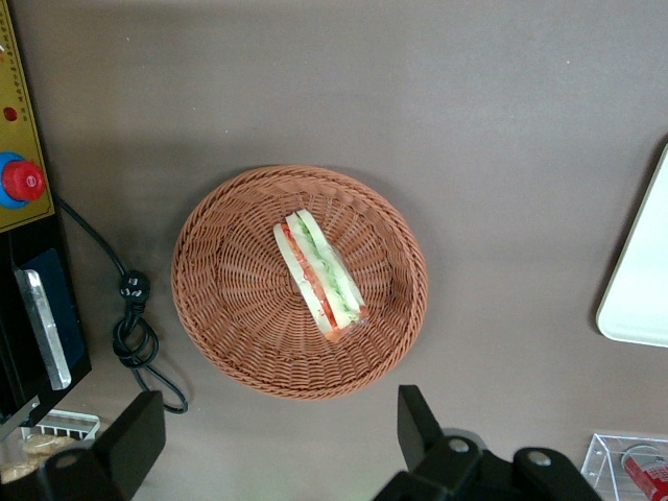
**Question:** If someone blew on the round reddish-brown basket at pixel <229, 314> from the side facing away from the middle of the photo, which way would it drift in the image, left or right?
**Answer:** right

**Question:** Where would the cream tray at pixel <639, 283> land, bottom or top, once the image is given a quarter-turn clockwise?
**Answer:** bottom

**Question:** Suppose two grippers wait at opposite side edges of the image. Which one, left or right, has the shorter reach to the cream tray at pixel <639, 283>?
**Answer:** right

